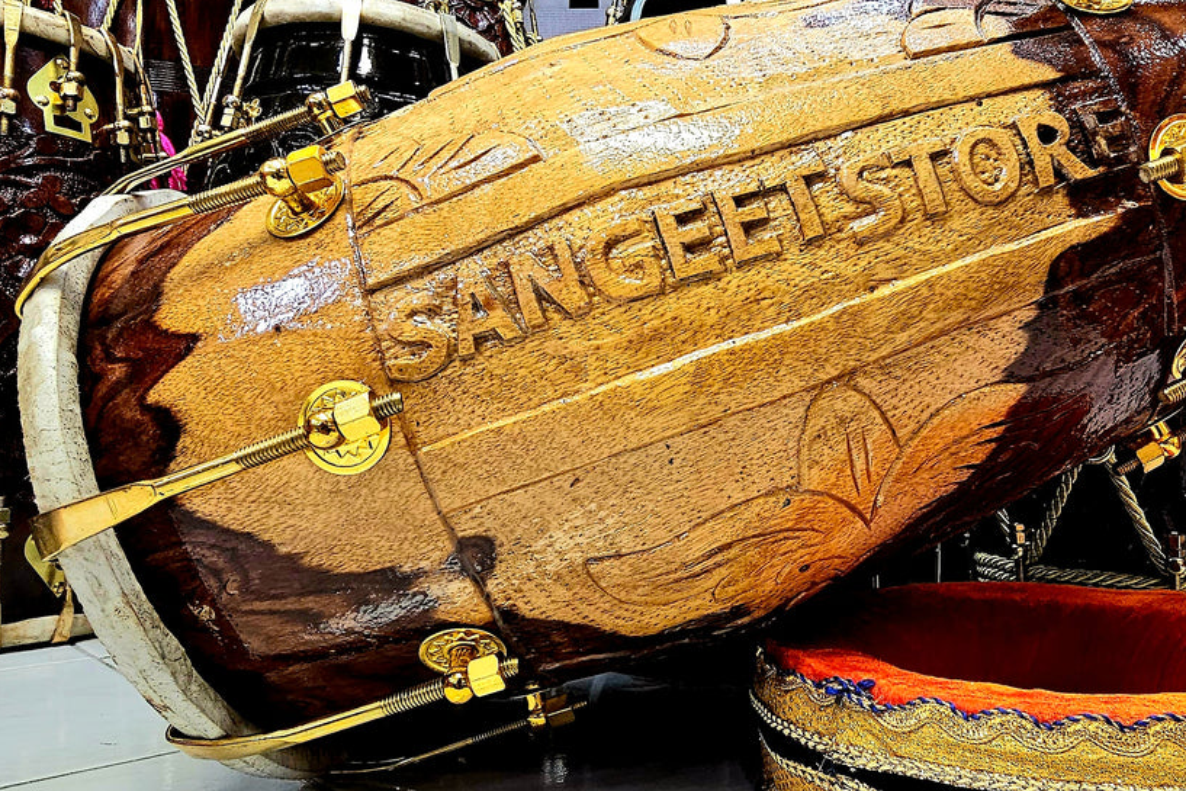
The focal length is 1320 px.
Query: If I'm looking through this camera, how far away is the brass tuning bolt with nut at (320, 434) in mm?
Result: roughly 450 mm
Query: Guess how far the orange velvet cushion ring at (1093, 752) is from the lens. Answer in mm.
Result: roughly 413 mm
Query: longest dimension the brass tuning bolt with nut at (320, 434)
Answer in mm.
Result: roughly 135 mm
